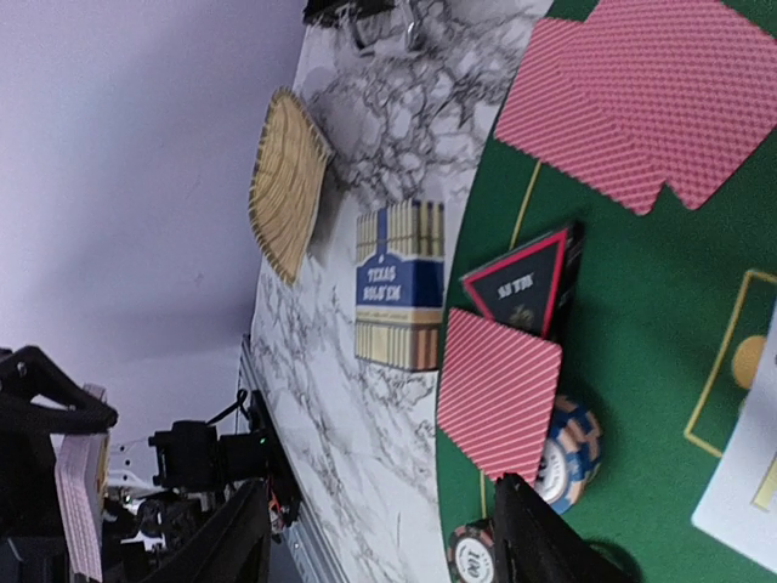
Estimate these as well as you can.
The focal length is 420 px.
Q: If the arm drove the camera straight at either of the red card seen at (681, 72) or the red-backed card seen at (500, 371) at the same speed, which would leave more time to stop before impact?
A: The red-backed card.
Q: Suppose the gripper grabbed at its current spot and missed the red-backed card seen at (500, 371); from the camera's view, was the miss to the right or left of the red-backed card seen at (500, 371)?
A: Left.
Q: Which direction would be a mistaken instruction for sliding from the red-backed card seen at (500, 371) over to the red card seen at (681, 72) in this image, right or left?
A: Left.
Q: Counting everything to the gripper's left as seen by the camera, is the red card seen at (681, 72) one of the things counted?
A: No.
